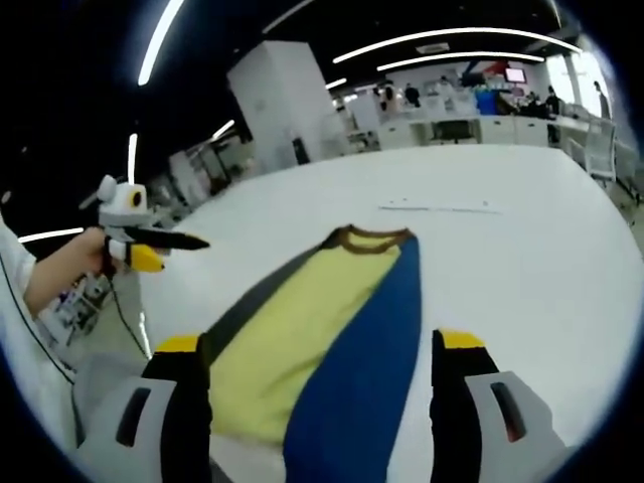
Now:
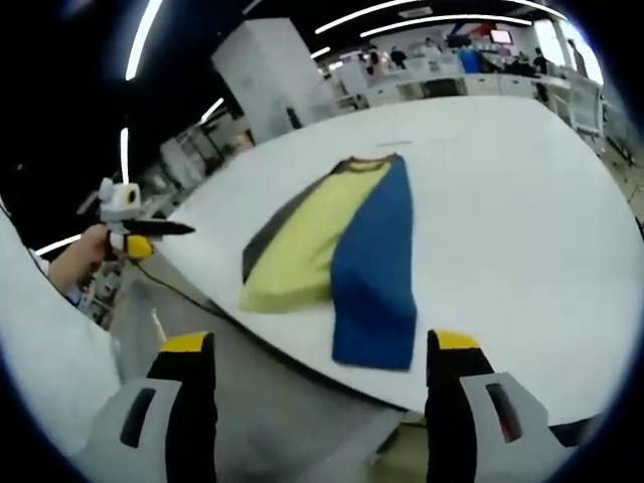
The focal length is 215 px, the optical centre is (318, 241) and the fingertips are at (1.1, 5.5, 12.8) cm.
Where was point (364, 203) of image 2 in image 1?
[360, 311]
